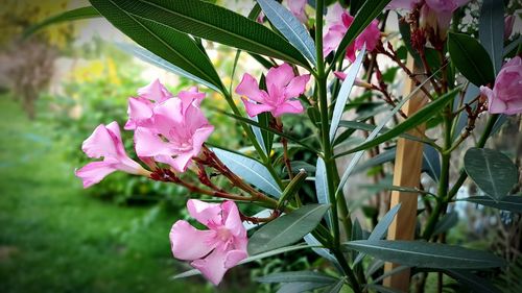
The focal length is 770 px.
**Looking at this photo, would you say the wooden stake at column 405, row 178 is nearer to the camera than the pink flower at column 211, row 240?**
No.

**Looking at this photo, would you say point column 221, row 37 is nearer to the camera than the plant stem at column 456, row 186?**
Yes.

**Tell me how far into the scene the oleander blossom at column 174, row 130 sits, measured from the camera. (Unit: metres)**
About 0.462 m.

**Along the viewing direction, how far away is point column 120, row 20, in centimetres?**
About 47.8 cm.

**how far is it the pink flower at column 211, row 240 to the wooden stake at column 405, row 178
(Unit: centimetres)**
About 21.3 cm.

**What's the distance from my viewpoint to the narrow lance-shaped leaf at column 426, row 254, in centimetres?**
About 51.0 cm.

